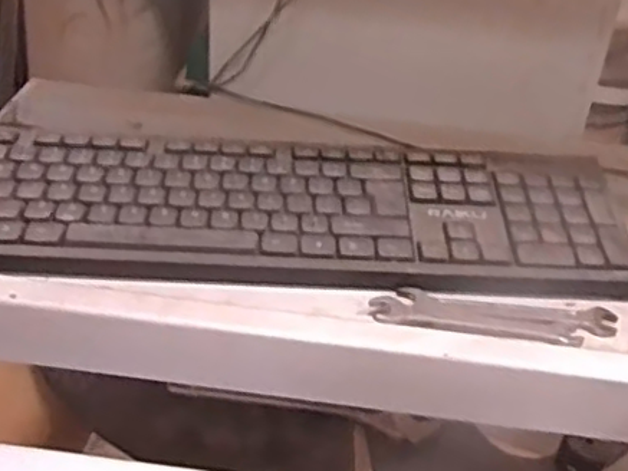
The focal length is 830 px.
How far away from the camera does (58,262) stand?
1.600 feet

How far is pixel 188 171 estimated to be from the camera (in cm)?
54.8

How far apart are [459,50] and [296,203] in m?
0.195

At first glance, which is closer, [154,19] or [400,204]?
[400,204]

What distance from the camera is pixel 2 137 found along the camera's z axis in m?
0.555

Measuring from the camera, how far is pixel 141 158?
1.815 feet

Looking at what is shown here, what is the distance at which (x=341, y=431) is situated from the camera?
28.60 inches

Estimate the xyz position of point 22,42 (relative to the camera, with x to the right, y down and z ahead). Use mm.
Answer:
(-774, -513, 2212)

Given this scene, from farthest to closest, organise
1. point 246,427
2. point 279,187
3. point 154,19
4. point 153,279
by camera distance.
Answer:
point 154,19 > point 246,427 > point 279,187 > point 153,279

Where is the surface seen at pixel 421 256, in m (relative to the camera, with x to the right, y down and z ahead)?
(0.066, 0.013, 0.509)

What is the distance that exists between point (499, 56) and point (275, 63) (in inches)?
6.66

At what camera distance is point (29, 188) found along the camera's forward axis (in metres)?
0.522

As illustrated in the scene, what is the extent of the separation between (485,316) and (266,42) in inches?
10.56

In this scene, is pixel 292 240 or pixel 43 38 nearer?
pixel 292 240

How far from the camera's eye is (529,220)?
0.534m

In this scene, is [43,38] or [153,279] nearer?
[153,279]

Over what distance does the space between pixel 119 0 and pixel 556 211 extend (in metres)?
1.646

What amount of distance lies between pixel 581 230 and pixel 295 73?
247 mm

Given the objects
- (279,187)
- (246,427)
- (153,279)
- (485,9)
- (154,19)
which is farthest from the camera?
(154,19)

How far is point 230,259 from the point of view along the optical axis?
1.640 feet

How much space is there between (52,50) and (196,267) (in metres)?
1.745

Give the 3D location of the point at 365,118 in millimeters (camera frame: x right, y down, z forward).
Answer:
(41, -94, 666)

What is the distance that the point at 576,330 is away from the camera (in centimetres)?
48.2
